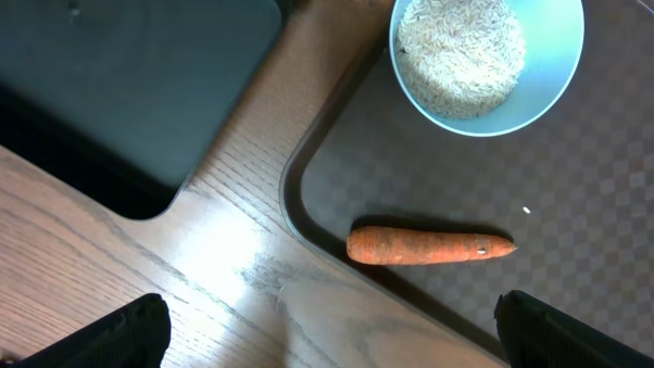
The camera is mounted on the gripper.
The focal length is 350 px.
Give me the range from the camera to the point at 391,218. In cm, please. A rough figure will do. Approximately 27 centimeters.
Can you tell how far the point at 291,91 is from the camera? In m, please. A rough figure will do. Estimated at 0.26 meters.
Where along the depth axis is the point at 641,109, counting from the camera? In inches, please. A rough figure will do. About 11 inches.
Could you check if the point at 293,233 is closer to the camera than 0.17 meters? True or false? false
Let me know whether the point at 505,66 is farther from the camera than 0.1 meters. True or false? true
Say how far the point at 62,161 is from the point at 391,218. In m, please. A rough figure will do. roughly 0.24 meters
